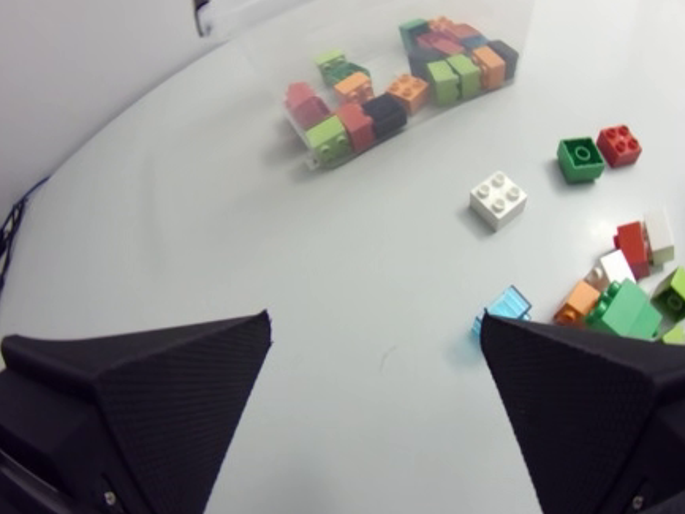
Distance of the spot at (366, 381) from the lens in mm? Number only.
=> 232
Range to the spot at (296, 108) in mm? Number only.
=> 243
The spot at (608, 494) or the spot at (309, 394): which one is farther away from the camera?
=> spot at (309, 394)
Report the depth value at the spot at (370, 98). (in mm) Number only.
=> 263
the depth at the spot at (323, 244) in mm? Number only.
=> 286
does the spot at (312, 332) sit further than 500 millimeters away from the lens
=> no
